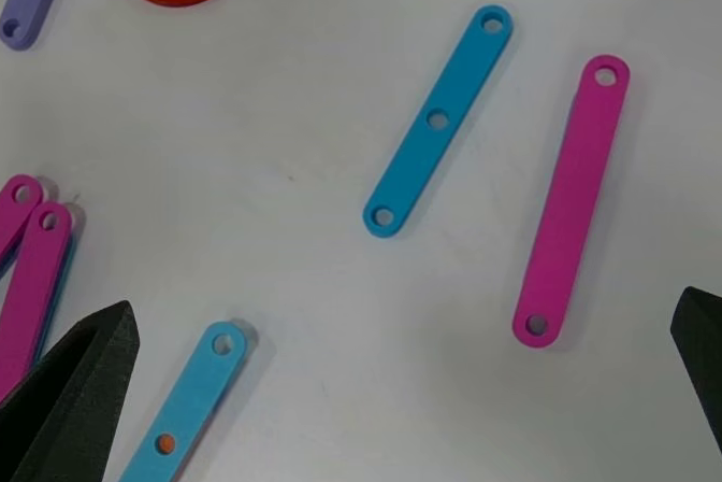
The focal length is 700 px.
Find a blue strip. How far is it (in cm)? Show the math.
Location: (478, 53)
Edges: (373, 234), (502, 8)
Size in the image = sqrt((502 - 373)**2 + (234 - 8)**2) = 260 px
Actual size ~ 12.1 cm
Depth = focal length * actual size / size in the image = 700 * 12.1 / 260 = 32.6 cm
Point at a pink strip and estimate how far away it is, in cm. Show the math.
Location: (574, 193)
Edges: (531, 346), (611, 56)
Size in the image = sqrt((611 - 531)**2 + (346 - 56)**2) = 301 px
Actual size ~ 13.3 cm
Depth = focal length * actual size / size in the image = 700 * 13.3 / 301 = 30.9 cm
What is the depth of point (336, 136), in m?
0.327
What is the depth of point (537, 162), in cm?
31.5
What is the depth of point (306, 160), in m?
0.327
